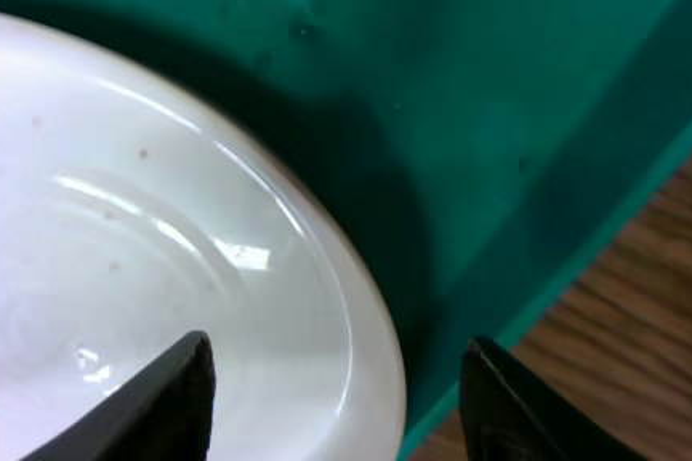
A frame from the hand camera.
how to center the jaws on the plate seen at <37, 253>? left or right, up or down, how much
[mm]

72mm left; 1mm up

Hey, is the hand aimed at the tray seen at <516, 76> to within about 40mm? (Y/N)

N

The tray seen at <516, 76> — how far ahead of the fingertips along the approach axis? [mm]

about 34mm

